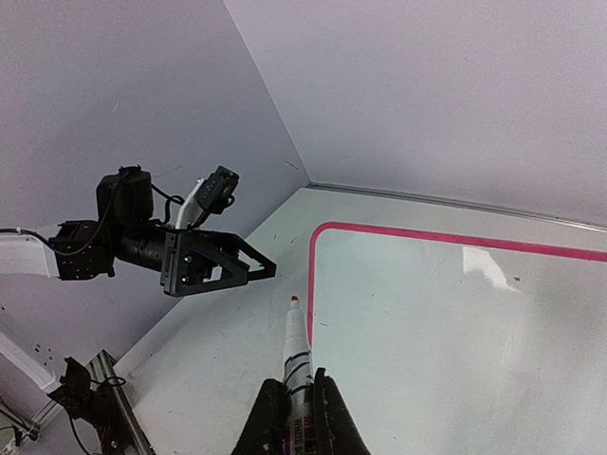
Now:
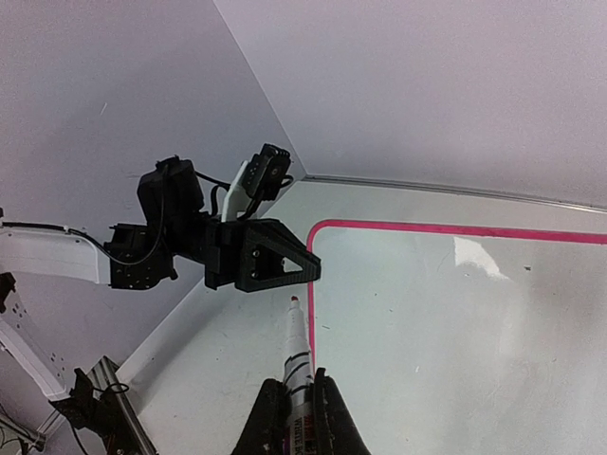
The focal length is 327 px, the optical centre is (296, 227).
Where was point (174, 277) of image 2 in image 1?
moved
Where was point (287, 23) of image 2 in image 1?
[299, 31]
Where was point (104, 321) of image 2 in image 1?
[104, 315]
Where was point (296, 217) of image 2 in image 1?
[297, 221]
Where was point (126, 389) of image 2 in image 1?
[123, 382]
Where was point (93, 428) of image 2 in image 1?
[88, 420]
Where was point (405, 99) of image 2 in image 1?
[411, 111]
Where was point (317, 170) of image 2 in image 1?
[321, 177]
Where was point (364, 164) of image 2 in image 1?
[368, 173]
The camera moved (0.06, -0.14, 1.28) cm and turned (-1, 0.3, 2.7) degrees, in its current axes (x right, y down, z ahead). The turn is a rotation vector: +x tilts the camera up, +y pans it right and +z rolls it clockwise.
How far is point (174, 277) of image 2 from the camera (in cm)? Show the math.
In image 1: it moved, so can't triangulate
Depth ≈ 37.2 cm
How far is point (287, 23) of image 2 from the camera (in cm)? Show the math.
In image 1: (299, 31)
Lens distortion: too large to triangulate
Depth ≈ 60.3 cm
